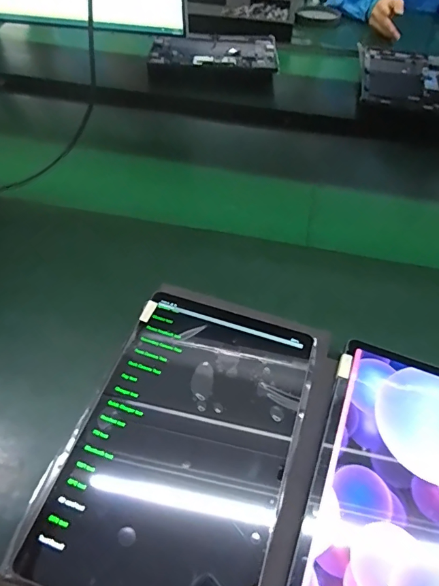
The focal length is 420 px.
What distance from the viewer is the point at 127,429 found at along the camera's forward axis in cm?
33.9

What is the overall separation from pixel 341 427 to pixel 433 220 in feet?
1.069

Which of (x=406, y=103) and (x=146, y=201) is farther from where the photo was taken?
(x=406, y=103)

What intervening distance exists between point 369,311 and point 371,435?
15.3cm

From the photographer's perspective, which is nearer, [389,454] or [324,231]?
[389,454]

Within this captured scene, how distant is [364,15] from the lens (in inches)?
40.38

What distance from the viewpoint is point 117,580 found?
0.282 meters

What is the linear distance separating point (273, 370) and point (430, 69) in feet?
2.466

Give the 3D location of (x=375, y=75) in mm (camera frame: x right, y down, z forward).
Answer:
(300, -419, 801)

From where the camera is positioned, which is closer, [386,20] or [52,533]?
[52,533]

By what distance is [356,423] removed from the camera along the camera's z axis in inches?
13.69

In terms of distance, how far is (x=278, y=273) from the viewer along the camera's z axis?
465 millimetres

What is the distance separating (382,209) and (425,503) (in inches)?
14.51

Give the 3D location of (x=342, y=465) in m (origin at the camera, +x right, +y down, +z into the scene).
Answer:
(0.097, 0.136, 0.330)

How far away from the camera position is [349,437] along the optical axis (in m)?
0.341

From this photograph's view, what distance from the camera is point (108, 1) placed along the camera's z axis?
1197 millimetres

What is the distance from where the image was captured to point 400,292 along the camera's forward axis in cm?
46.0

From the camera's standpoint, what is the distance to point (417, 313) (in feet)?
1.491

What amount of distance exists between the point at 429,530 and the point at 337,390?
0.118m

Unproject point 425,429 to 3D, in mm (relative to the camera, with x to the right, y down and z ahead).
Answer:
(173, 114, 350)

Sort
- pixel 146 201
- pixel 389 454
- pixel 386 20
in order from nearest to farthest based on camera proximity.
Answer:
pixel 389 454 < pixel 146 201 < pixel 386 20

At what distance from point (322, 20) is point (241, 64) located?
15.24 inches

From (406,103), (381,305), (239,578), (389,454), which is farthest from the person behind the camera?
(406,103)
